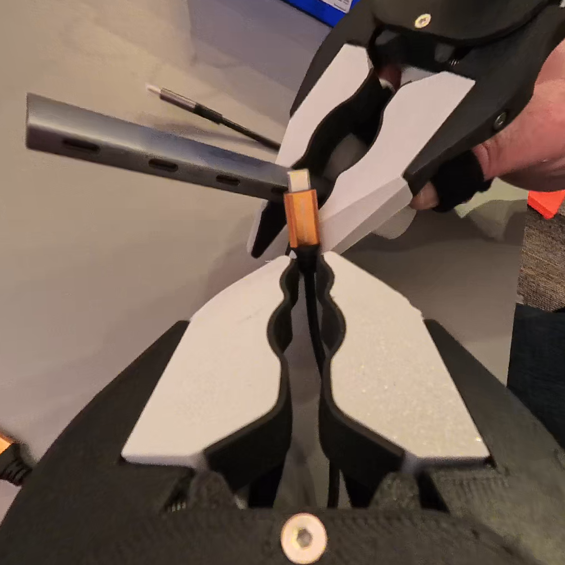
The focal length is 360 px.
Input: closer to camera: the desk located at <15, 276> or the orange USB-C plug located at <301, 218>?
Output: orange USB-C plug
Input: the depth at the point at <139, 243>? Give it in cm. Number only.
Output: 19.6
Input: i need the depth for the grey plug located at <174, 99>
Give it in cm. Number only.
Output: 23.4
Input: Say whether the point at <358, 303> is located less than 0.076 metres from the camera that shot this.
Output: No.
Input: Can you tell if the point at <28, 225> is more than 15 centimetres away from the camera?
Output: Yes.
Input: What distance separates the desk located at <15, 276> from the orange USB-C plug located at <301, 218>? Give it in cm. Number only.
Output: 13.9
